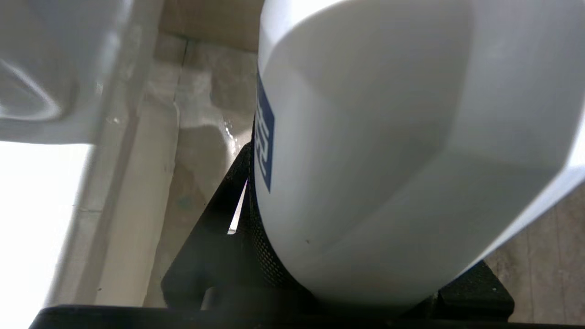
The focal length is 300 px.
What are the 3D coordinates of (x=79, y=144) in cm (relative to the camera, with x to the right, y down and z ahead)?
(-10.2, -1.0, 14.0)

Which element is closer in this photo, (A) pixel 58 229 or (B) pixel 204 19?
(A) pixel 58 229

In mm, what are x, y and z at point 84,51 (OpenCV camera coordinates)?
(-98, -54, 138)

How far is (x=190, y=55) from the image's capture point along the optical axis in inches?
25.04

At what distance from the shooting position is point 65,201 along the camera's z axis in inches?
5.36

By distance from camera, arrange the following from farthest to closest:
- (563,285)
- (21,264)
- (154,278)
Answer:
(563,285)
(154,278)
(21,264)

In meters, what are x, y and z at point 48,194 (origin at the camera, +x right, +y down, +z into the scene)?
(-0.113, 0.014, 0.135)

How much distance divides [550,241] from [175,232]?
810 mm

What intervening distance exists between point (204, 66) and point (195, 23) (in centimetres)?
8.6

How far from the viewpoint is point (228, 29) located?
589 mm

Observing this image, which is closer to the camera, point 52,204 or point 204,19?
point 52,204

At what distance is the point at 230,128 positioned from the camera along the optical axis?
1.993 feet

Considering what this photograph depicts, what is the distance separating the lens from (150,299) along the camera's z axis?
19.56 inches

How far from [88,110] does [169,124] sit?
0.470 m

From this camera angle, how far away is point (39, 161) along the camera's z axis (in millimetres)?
136

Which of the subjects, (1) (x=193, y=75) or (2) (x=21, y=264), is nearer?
(2) (x=21, y=264)

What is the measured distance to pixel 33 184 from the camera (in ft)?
0.440

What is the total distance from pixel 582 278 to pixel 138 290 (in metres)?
0.921

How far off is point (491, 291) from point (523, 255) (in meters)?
0.745

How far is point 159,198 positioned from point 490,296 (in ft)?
1.742

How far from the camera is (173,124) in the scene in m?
0.587

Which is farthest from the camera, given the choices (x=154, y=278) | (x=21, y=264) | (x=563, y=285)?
(x=563, y=285)

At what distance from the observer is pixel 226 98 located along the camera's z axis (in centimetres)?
62.5
